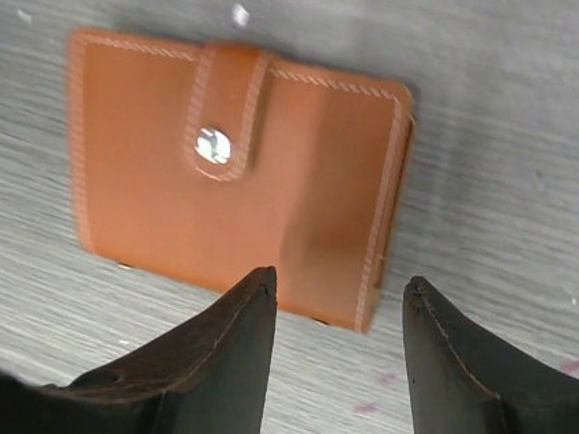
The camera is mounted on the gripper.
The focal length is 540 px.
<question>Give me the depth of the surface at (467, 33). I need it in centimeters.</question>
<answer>14.3 centimeters.</answer>
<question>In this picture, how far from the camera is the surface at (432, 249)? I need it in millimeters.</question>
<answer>164 millimeters.</answer>
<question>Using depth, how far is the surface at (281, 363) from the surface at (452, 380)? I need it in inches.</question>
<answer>4.9 inches.</answer>
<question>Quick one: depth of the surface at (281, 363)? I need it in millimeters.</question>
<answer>197 millimeters.</answer>
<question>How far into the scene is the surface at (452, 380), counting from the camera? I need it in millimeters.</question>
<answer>78 millimeters.</answer>
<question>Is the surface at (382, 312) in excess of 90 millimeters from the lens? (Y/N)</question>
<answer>Y.</answer>
